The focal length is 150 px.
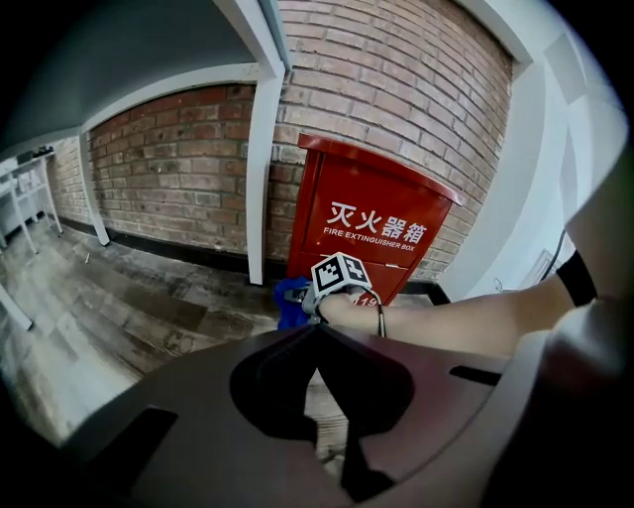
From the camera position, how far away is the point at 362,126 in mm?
362

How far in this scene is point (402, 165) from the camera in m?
0.217

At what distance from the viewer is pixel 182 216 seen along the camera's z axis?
19.11 inches

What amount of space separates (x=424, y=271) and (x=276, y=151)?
867 millimetres

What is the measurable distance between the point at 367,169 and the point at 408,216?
0.135 m

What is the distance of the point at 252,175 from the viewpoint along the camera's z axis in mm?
365

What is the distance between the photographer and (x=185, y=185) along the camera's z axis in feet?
1.378

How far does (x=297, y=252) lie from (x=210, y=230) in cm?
44.7

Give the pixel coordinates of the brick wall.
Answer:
(396, 70)

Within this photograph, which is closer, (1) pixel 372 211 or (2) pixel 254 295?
(1) pixel 372 211

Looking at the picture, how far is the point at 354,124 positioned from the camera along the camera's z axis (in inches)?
14.15

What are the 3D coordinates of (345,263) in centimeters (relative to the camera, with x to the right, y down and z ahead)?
(5.0, 1.9, 25.7)

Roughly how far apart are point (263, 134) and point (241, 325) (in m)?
0.580

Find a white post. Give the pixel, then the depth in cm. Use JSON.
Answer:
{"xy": [262, 148], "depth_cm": 32.8}

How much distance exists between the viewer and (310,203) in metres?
0.268

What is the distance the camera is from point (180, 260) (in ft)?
1.909

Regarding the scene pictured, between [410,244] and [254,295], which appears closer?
[410,244]

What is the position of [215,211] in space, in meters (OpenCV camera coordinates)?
(-0.378, -0.153, 0.489)
